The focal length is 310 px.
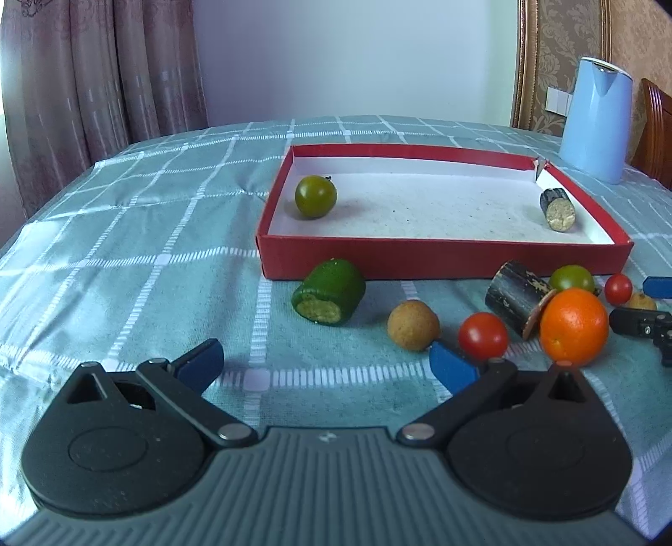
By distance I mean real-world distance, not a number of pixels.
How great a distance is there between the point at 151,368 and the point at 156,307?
10.9 centimetres

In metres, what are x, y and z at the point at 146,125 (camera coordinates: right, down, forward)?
(-0.583, -0.454, 0.813)

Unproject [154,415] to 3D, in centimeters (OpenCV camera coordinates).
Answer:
(-4.1, 3.5, 6.0)

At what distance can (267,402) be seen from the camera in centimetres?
13.2

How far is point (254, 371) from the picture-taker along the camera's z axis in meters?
0.146

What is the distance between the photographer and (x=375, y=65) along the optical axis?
94.5 cm

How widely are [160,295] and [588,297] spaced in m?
0.257

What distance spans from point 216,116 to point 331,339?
1.290 metres

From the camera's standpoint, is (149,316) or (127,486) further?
(149,316)

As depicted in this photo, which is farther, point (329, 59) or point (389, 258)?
point (329, 59)

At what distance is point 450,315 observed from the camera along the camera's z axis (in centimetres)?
17.3

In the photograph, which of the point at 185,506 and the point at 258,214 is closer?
the point at 185,506

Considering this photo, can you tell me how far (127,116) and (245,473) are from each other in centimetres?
107.9

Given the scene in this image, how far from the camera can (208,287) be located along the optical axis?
0.194m

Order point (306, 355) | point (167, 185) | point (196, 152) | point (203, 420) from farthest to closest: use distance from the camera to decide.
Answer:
1. point (196, 152)
2. point (167, 185)
3. point (306, 355)
4. point (203, 420)

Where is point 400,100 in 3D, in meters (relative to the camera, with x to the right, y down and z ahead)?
(0.266, -0.606, 1.007)

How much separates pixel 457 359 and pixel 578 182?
459 millimetres

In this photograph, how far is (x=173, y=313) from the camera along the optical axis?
176 millimetres

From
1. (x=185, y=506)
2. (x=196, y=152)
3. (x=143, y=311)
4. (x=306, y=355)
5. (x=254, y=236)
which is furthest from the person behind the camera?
(x=196, y=152)

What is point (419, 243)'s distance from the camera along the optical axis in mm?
176

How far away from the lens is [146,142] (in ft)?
1.870

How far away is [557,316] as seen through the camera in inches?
5.07

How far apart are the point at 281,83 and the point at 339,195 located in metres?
0.997
